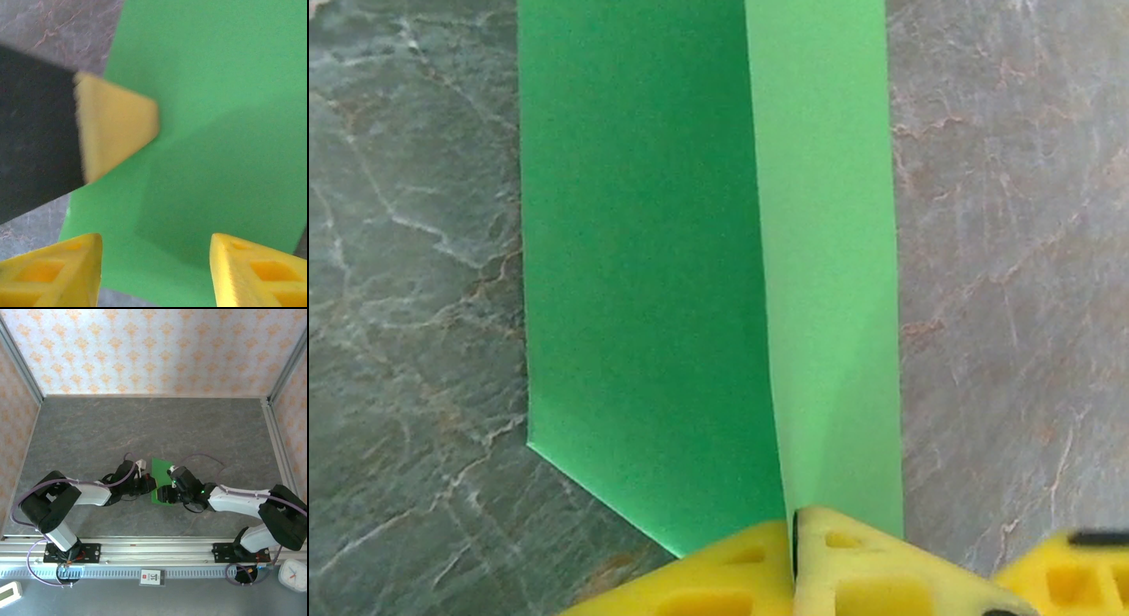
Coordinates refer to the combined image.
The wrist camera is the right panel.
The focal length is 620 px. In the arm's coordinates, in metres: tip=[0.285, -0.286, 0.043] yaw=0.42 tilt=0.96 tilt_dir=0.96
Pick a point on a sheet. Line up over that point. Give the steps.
Sheet: at (647, 250)
Going straight down, the gripper lands at: (712, 514)
Gap right in the picture ≈ -0.014 m
Gap up in the picture ≈ 0.045 m
Picture right, in the arm's axes = (cos(yaw), sin(yaw)) = (cos(0.42), sin(0.42)) = (0.913, 0.408)
Picture up, in the arm's axes = (-sin(yaw), cos(yaw)) = (-0.408, 0.913)
Move = gap right × picture right + gap up × picture up = -0.014 × (0.913, 0.408) + 0.045 × (-0.408, 0.913) = (-0.031, 0.035) m
Target = tip + move = (0.285, -0.286) + (-0.031, 0.035) = (0.254, -0.251) m
Length of the move = √((-0.031)² + 0.035²) = 0.047 m
Already lined up (within 0.02 m)? 0.047 ≥ 0.02, so no
